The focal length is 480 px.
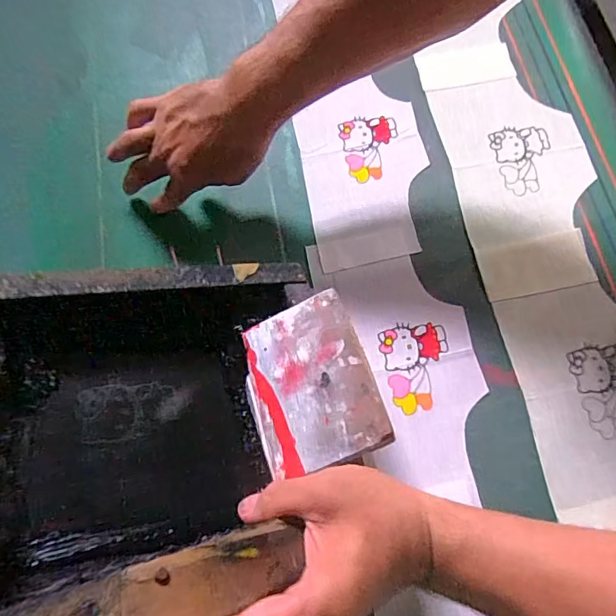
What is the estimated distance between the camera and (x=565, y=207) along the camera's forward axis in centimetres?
48.0

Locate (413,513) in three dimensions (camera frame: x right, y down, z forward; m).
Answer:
(0.065, 0.124, 0.284)

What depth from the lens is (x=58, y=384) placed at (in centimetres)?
35.9

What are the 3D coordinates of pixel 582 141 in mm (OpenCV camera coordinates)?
(307, -185, 500)

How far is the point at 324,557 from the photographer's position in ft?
0.868

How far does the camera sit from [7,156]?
2.067 ft

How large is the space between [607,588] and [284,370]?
0.245m

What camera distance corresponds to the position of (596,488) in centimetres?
39.0

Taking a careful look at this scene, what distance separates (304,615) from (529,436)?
26.6 centimetres

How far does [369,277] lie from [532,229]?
0.179 m

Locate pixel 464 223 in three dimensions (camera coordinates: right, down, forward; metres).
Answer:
(0.166, -0.088, 0.485)

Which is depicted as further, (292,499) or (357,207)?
(357,207)

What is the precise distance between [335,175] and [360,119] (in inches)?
3.10

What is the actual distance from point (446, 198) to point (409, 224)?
0.174 feet

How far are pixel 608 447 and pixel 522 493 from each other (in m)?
0.092

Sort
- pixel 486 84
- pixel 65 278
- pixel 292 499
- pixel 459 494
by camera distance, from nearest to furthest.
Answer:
pixel 292 499, pixel 65 278, pixel 459 494, pixel 486 84

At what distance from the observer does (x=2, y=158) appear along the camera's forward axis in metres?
0.630

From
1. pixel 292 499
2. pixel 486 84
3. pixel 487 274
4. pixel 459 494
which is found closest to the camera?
pixel 292 499

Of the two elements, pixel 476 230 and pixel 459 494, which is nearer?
pixel 459 494

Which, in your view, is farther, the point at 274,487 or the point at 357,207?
the point at 357,207

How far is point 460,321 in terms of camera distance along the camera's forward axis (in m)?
0.453

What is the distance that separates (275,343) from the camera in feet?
1.265

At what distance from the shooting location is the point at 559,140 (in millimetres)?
505
